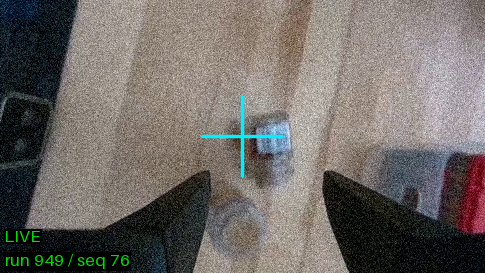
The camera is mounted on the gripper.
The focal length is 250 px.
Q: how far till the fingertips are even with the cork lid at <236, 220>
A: around 3.3 cm
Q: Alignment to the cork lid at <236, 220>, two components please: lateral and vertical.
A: left by 1.5 cm, down by 5.0 cm
